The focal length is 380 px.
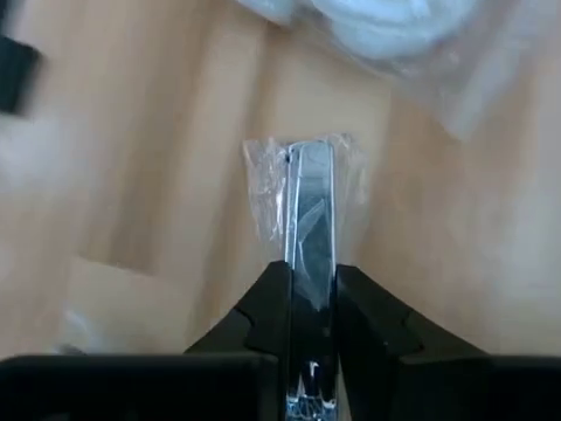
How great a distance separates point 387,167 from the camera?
0.10 metres

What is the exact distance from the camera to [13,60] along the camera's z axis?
0.12m

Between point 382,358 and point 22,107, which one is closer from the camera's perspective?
point 382,358

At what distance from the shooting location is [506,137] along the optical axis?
10.3 centimetres

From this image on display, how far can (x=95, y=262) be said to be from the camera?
11.2cm

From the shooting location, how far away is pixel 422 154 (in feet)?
0.34

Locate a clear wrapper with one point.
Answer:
[306, 192]

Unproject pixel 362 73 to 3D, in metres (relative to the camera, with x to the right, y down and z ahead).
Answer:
(0.023, -0.039, 0.107)

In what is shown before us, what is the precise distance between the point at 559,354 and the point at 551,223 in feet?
0.11

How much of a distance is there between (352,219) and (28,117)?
10.7cm

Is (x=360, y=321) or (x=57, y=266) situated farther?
(x=57, y=266)

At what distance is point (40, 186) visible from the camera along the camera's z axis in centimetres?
11.7

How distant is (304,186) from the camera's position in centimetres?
10.4

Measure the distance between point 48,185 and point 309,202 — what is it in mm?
82

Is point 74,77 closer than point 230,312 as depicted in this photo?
No

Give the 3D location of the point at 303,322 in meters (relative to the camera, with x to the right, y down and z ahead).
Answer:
(0.006, 0.027, 0.093)

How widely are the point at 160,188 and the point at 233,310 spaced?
0.173 feet

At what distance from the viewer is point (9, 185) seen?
11.9cm
